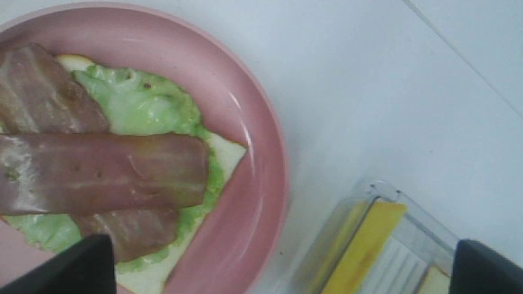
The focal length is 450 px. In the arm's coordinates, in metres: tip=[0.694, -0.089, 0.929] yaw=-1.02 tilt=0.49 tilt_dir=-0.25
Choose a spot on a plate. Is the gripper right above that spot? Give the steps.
Plate: at (225, 259)
Going straight down, the gripper lands at: (186, 197)
Offset right in the picture ≈ 0.028 m
Offset up in the picture ≈ -0.044 m
Picture right, in the arm's axes = (cos(yaw), sin(yaw)) = (cos(-1.02), sin(-1.02)) = (0.523, -0.852)
Picture up, in the arm's axes = (-sin(yaw), cos(yaw)) = (0.852, 0.523)
Move = offset right × picture right + offset up × picture up = 0.028 × (0.523, -0.852) + (-0.044) × (0.852, 0.523) = (-0.023, -0.047) m
Goal = tip + move = (0.694, -0.089) + (-0.023, -0.047) = (0.671, -0.136) m
Length of the move = √((-0.023)² + (-0.047)²) = 0.052 m
Lined up (within 0.02 m)? 0.052 ≥ 0.02, so no
